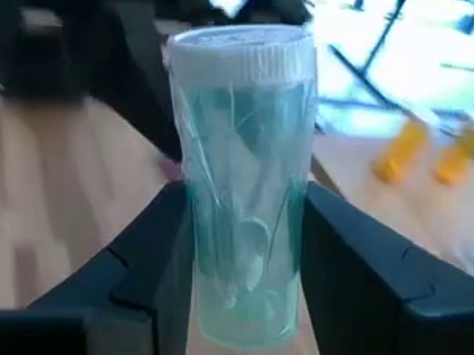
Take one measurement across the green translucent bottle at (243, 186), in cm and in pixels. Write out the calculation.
Real span ≈ 2.3 cm
Edges: (187, 191), (307, 182)
Span in the image = √((307 - 187)² + (191 - 182)²) = 120 px
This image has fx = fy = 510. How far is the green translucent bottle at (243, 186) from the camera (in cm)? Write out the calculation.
Distance from the camera = focal length · real span / span in the image = 510 · 2.3 / 120 = 9.8 cm
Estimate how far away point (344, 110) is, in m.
2.889
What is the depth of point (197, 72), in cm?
9.0
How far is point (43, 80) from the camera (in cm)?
59.1
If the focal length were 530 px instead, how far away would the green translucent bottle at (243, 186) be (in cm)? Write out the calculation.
Distance from the camera = focal length · real span / span in the image = 530 · 2.3 / 120 = 10.2 cm
